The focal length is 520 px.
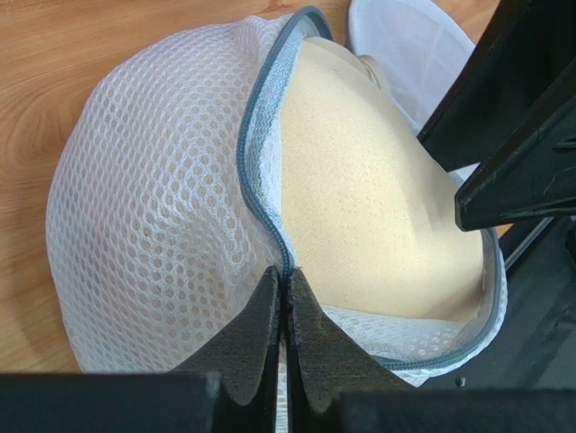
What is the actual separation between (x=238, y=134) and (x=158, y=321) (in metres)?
0.06

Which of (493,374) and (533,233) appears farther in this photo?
(533,233)

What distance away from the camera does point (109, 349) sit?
0.546ft

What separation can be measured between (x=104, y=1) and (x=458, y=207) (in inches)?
7.57

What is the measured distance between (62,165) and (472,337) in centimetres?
15.1

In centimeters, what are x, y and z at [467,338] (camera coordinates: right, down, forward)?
(5.9, 4.0, 16.8)

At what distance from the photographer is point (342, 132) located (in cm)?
16.8

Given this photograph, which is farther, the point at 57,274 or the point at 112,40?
the point at 112,40

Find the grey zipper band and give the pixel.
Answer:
(258, 151)

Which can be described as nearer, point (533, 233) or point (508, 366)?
point (508, 366)

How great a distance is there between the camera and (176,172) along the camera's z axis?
0.15m

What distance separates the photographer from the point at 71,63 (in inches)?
9.00

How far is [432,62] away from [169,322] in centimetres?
27.1

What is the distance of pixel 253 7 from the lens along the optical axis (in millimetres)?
293

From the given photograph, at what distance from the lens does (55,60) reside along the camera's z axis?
0.738 feet

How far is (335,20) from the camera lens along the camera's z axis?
32.8cm

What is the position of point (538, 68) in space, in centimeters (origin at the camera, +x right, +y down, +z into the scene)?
(9.3, -5.5, 19.0)

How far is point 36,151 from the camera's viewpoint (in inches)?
8.33
